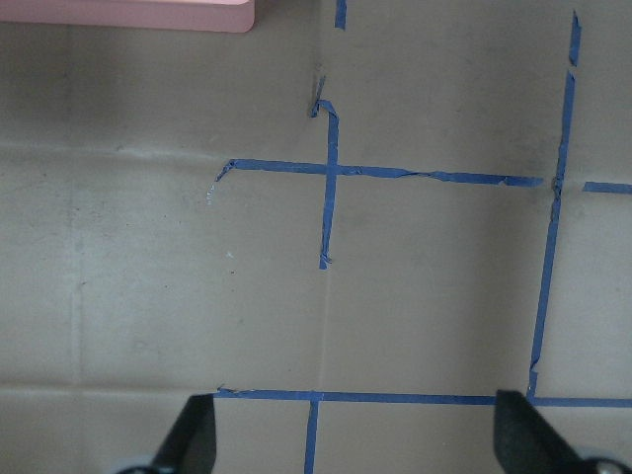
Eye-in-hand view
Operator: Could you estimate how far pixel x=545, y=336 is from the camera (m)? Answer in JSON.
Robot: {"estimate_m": 0.503}
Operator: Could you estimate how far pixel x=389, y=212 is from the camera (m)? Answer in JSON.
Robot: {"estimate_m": 0.473}
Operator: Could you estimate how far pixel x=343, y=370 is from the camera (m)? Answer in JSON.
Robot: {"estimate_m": 0.493}
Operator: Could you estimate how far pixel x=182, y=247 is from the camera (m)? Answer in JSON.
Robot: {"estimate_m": 0.464}
